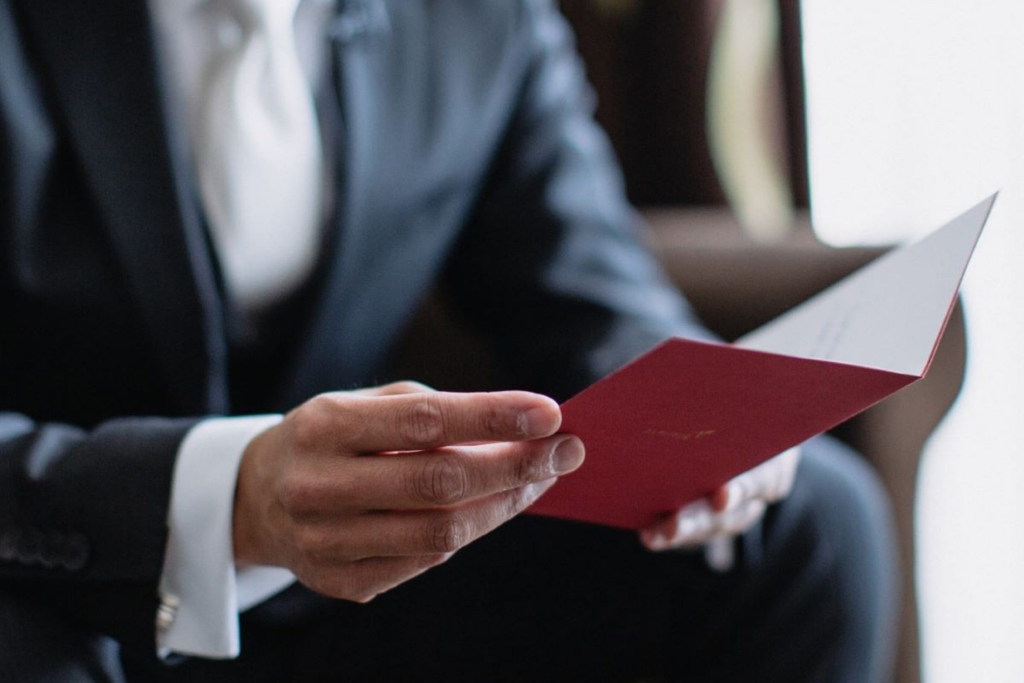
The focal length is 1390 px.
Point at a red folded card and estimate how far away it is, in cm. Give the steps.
Position in the image: (759, 384)
Endpoints: (529, 511), (992, 200)
Size in the image = √((992 - 529)² + (511 - 200)²) = 558 px
Actual size ≈ 24.0 cm
Distance from the camera = focal length · actual size / size in the image = 1390 · 24.0 / 558 = 59.8 cm
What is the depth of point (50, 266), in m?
0.827
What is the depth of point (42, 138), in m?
0.803
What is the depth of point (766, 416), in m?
0.593
